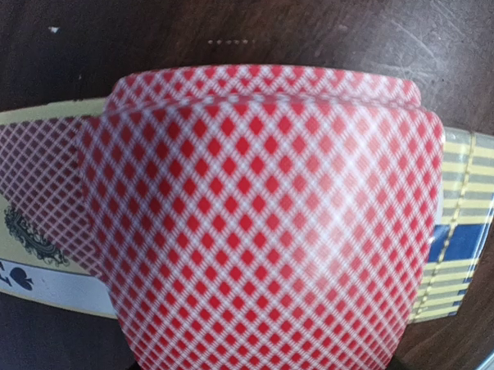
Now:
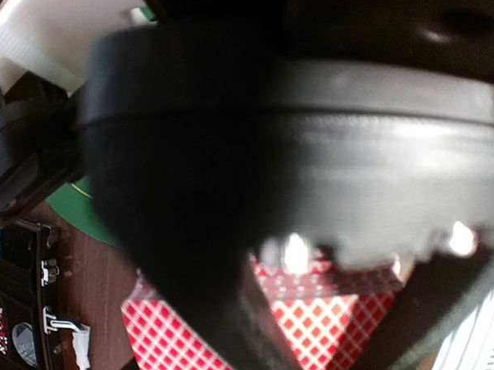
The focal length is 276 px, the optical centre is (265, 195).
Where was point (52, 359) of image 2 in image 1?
out of view
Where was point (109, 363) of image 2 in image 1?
out of view
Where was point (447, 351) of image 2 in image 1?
out of view
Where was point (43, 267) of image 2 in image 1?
out of view
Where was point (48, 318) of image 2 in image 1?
out of view
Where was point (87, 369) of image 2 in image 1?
out of view
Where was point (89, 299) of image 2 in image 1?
out of view
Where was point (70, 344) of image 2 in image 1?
out of view
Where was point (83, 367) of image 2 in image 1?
out of view
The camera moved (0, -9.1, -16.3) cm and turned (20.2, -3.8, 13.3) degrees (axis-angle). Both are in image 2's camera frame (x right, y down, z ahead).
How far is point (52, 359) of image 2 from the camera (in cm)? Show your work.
Match in image 1: out of view, so can't triangulate
Depth ≈ 20.9 cm
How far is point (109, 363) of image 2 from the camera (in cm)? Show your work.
Match in image 1: out of view, so can't triangulate
Depth ≈ 23.3 cm
